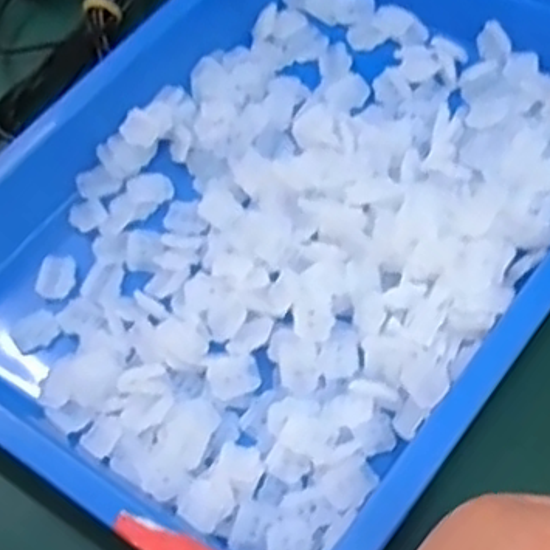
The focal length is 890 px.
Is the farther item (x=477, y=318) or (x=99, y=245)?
(x=99, y=245)

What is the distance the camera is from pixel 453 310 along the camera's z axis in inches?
14.39

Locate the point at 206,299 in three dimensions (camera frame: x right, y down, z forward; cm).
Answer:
(-3.0, 1.1, 40.1)

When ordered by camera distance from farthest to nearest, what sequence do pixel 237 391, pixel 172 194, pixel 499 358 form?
pixel 172 194, pixel 237 391, pixel 499 358

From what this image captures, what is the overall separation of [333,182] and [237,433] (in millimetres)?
129

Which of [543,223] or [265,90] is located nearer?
[543,223]

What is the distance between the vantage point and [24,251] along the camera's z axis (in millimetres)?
451

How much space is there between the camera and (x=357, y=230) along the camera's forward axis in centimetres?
40.5

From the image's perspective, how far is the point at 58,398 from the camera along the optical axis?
1.275 feet

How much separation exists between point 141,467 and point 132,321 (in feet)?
0.244

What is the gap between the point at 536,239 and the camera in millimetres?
383

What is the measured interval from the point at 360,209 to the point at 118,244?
0.118 m

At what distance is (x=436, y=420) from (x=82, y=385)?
0.153 meters

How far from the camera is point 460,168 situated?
42.4 centimetres

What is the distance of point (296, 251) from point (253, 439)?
0.090 meters

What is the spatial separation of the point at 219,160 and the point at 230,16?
105mm

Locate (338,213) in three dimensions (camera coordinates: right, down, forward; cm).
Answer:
(2.9, -2.8, 41.2)

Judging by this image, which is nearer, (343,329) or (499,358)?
(499,358)

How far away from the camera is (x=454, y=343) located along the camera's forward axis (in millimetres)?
358

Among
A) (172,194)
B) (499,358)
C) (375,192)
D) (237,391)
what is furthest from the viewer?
(172,194)

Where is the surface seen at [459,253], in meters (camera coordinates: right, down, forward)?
(0.079, -0.009, 0.380)

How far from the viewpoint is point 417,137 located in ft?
1.444

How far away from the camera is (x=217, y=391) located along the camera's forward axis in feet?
1.232
